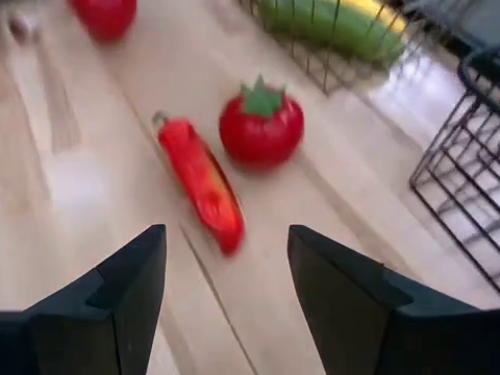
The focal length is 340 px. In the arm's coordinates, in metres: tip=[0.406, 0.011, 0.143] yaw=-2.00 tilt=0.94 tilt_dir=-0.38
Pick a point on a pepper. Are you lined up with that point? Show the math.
Pepper: pixel (203, 188)
Going straight down, the gripper lands at: (231, 329)
Offset right in the picture ≈ -0.018 m
Offset up in the picture ≈ 0.094 m
Picture right, in the arm's axes = (cos(yaw), sin(yaw)) = (cos(-2.00), sin(-2.00)) = (-0.416, -0.909)
Picture up, in the arm's axes = (-sin(yaw), cos(yaw)) = (0.909, -0.416)
Move = offset right × picture right + offset up × picture up = -0.018 × (-0.416, -0.909) + 0.094 × (0.909, -0.416) = (0.093, -0.023) m
New position = tip + move = (0.406, 0.011) + (0.093, -0.023) = (0.499, -0.012) m
Length of the move = √(0.093² + (-0.023)²) = 0.096 m
Lined up (within 0.02 m)? 0.096 ≥ 0.02, so no
